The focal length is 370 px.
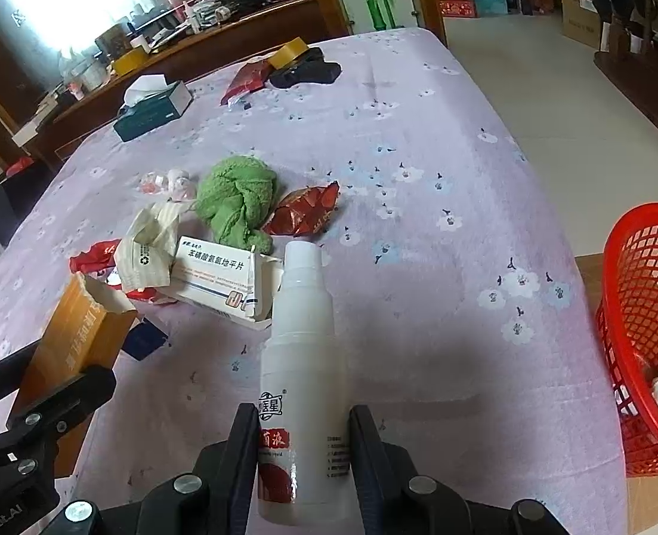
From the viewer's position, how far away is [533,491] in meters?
0.14

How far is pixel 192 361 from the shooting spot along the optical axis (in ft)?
0.85

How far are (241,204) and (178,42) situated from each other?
0.86 metres

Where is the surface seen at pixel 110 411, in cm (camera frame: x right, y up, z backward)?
(-18.1, -11.5, -24.8)

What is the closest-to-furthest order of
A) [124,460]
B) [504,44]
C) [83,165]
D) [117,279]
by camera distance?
[124,460]
[117,279]
[83,165]
[504,44]

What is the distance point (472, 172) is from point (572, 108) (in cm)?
200.7

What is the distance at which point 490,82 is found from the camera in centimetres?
192.3

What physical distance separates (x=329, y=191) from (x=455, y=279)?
0.374 ft

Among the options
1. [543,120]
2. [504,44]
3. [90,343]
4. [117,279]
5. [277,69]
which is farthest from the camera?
[504,44]

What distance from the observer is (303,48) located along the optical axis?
582 millimetres

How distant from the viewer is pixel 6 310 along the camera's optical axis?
0.42 m

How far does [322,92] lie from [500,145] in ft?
0.93

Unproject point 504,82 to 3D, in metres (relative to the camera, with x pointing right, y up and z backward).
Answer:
(1.101, 1.187, -1.900)

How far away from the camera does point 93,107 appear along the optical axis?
911mm

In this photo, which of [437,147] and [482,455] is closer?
[482,455]

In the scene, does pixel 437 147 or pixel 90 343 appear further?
pixel 437 147

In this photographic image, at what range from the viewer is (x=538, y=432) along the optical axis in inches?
6.25

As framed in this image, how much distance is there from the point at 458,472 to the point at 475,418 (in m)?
0.03

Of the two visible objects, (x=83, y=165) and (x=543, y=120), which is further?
(x=543, y=120)

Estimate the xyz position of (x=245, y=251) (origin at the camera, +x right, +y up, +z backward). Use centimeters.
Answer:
(-6.4, 1.3, -27.7)

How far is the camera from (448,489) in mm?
70

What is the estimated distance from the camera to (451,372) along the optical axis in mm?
198

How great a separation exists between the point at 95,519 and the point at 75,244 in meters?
0.52
